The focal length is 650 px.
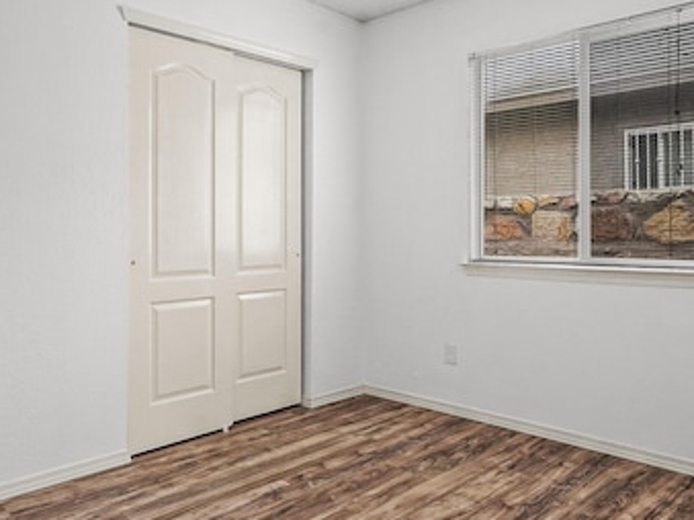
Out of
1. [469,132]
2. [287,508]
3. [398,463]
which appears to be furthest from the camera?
[469,132]

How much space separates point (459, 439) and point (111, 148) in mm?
2365

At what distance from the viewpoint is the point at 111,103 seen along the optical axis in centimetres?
306

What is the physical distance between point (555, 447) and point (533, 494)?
2.20 ft

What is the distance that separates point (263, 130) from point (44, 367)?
71.7 inches

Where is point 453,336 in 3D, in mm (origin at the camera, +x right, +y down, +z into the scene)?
(652, 465, 4032)

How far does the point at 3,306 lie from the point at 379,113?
2.62m

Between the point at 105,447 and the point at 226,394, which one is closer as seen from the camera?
the point at 105,447

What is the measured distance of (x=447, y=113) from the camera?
4003 mm

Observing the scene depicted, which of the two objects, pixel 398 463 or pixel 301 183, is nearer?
pixel 398 463

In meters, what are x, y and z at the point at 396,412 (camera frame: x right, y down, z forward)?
(0.30, 0.94, 4.11)

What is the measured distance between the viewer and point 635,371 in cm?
328

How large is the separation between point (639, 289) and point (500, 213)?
94 centimetres

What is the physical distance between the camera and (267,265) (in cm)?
398

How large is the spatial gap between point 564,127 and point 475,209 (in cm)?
72

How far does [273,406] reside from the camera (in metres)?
4.08

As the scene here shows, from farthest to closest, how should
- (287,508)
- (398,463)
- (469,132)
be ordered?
(469,132)
(398,463)
(287,508)

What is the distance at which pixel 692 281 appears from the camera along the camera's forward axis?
10.0 ft

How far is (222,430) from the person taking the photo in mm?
3716

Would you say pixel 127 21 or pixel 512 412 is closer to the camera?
pixel 127 21

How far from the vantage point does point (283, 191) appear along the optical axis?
405cm

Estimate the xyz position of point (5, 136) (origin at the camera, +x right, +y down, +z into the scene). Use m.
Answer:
(-1.46, -0.53, 2.71)

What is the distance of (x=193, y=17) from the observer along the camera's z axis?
11.2 ft
